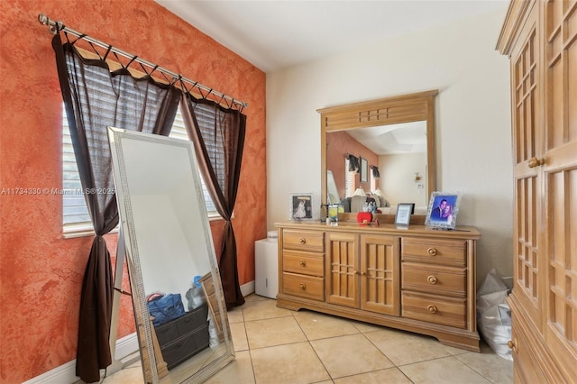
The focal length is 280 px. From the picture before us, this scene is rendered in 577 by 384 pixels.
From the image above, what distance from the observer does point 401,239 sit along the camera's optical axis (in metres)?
2.31

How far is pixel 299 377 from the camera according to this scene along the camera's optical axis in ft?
5.84

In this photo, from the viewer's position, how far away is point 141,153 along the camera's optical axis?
174cm

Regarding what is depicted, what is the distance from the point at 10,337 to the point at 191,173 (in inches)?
51.3

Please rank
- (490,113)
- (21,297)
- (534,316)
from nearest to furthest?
(534,316), (21,297), (490,113)

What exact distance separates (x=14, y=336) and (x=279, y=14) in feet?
9.32

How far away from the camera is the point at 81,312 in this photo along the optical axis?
1704 mm

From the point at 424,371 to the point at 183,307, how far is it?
159cm

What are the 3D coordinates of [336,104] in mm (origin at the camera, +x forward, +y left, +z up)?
(3129, -534, 974)

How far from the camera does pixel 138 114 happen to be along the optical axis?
2.04m

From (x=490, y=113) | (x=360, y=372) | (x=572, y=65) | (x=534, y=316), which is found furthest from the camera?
(x=490, y=113)

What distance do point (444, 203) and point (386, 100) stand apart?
114 cm

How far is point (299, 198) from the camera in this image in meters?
3.15

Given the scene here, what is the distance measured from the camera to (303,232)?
2.78m

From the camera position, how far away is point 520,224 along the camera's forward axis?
4.16 feet

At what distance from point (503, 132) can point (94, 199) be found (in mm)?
3114

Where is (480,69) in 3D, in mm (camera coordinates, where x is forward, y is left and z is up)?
(2447, -1667, 1058)

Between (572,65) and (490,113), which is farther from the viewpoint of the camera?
(490,113)

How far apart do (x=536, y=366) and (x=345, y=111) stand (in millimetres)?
2541

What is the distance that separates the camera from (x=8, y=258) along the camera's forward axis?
1491 mm

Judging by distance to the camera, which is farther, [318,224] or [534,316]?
[318,224]

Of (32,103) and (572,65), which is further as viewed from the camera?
(32,103)

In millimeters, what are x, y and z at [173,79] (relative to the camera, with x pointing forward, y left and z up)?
(2393, 974, 951)
